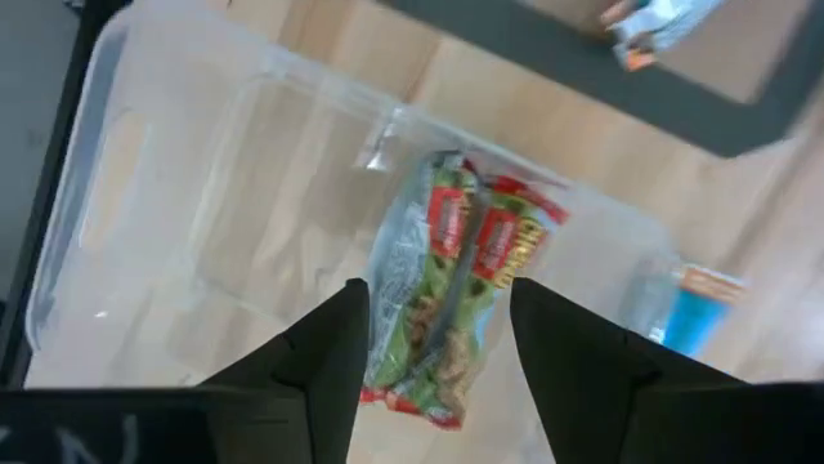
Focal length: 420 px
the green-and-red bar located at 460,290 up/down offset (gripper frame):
4 cm down
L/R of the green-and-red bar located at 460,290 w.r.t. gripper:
Right
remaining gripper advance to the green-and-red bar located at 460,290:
7 cm
